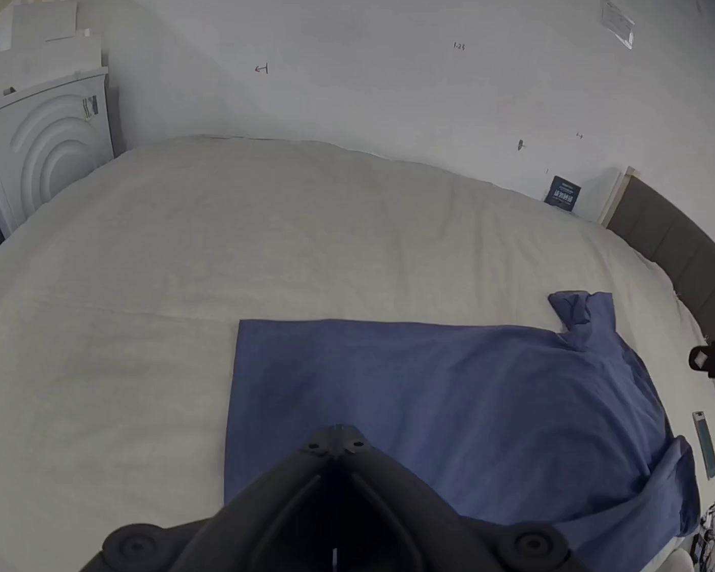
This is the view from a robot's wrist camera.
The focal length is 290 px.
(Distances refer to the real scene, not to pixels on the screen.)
* **Euclidean distance the point at (545, 288) to the point at (402, 152):** 74.1cm
* **range to the point at (234, 337):** 26.9cm
* **Distance (the point at (175, 290), the point at (540, 405)):** 43.8cm
* **the point at (562, 198) depth (from camera):** 107.3cm
* **depth at the point at (175, 290):** 29.9cm
* **farther object (the point at (545, 288) | the point at (540, 405)):** The point at (545, 288)
* **the point at (302, 370) distance from viewpoint:** 25.4cm
* **Distance (the point at (302, 370), the point at (562, 198)):** 136.4cm
